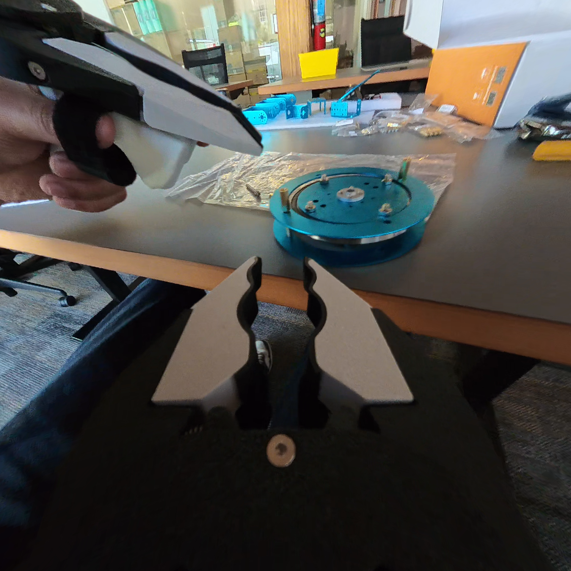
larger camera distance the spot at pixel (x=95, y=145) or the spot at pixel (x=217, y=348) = spot at pixel (x=95, y=145)
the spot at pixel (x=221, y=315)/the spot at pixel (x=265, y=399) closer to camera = spot at pixel (x=221, y=315)
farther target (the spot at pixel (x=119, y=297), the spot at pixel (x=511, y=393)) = spot at pixel (x=119, y=297)
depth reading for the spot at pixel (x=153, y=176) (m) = 0.151
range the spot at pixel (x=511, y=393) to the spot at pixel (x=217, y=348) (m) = 1.088
